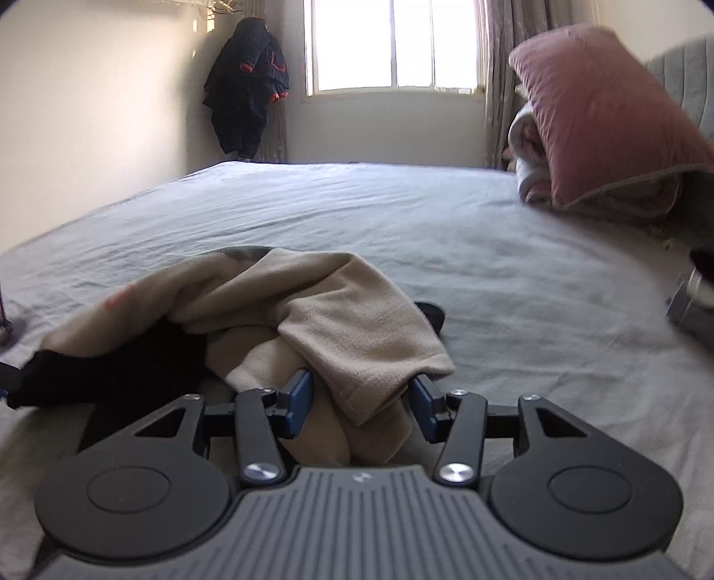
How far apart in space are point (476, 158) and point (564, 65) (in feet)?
5.555

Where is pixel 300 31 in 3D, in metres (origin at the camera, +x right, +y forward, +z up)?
(-0.484, 2.010, 2.143)

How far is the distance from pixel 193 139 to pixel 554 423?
2.642 m

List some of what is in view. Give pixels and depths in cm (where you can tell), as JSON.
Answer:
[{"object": "grey headboard", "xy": [683, 85]}, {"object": "window", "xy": [393, 45]}, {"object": "dark jacket", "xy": [246, 85], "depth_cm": 194.0}]

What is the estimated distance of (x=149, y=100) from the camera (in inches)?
61.56

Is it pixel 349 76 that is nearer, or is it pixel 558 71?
pixel 558 71

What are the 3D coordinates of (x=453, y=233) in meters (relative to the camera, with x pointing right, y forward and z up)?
(0.152, 0.522, 0.104)

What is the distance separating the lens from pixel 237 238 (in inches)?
21.21

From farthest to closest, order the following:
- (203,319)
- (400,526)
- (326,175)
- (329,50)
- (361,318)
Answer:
(329,50)
(326,175)
(203,319)
(361,318)
(400,526)

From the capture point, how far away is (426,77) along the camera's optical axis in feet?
6.840

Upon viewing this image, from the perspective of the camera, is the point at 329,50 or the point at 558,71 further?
the point at 329,50

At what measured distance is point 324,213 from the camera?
65.0 centimetres

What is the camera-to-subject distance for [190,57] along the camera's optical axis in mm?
1749

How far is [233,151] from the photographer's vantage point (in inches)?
84.44

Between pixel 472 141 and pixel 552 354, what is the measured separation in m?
2.260

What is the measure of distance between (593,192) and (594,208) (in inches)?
5.30

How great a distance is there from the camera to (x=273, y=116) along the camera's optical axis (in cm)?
232.7

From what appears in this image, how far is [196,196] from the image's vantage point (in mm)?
951
